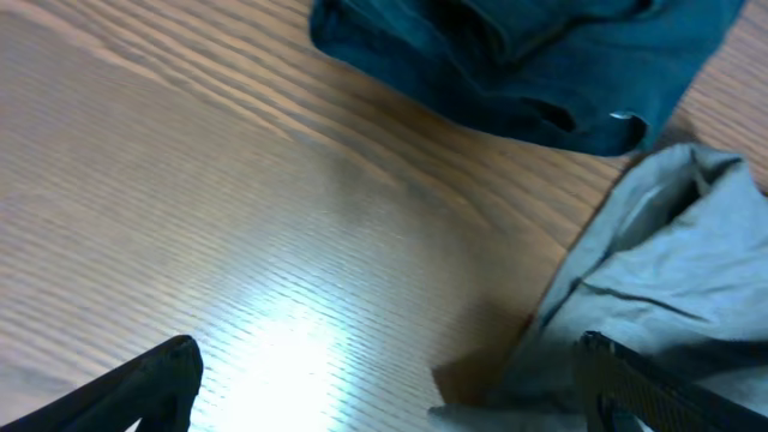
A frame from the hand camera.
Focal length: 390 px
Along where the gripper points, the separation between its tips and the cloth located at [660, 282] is 13.8 cm.
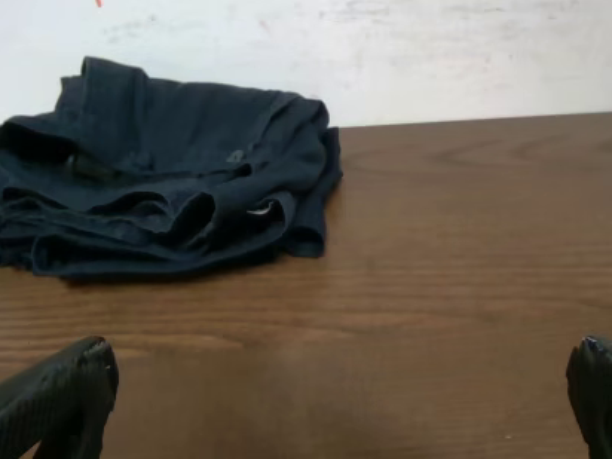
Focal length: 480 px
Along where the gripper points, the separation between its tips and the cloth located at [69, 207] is 24.1 cm.
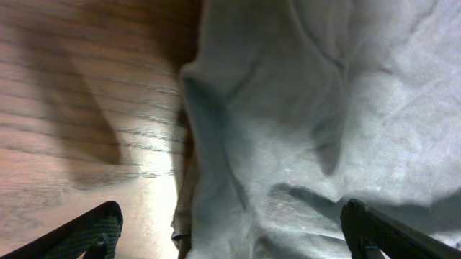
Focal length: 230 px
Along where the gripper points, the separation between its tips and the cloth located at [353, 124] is 4.1 cm.
